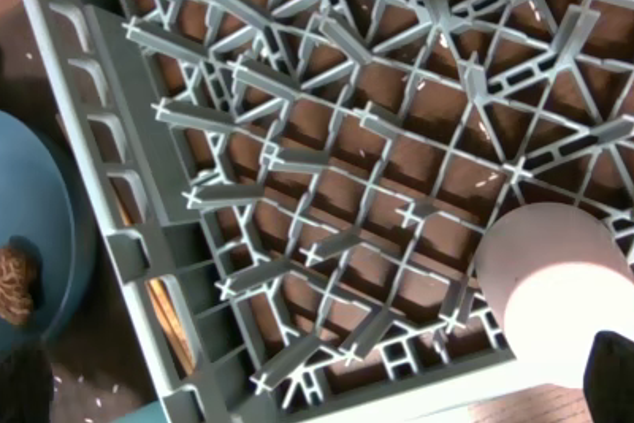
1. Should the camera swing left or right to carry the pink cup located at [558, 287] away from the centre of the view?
Left.
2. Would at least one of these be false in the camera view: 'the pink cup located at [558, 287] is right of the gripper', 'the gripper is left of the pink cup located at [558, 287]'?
No.
